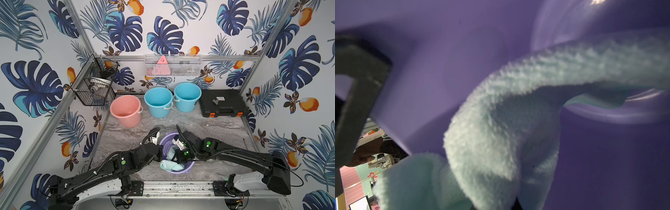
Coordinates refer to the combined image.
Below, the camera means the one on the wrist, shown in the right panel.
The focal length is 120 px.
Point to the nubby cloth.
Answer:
[498, 127]

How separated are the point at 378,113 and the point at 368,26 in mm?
48

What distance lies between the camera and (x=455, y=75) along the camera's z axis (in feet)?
0.29

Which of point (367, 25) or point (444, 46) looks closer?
point (367, 25)

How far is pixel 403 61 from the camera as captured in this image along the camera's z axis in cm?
6.9

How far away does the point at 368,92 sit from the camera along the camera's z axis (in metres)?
0.06

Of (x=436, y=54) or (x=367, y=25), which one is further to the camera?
(x=436, y=54)

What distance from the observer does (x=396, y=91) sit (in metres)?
0.07

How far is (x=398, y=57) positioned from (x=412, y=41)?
1.2 cm

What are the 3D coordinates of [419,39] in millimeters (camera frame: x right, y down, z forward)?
(-45, -34, 67)

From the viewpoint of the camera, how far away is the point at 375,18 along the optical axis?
0.05 meters

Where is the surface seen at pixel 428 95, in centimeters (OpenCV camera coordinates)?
(-5.1, -0.5, 8.7)

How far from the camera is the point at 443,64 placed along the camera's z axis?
82mm

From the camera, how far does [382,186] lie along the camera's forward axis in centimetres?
6.9

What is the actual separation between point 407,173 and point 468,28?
0.10m

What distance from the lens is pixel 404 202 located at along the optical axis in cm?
7.2
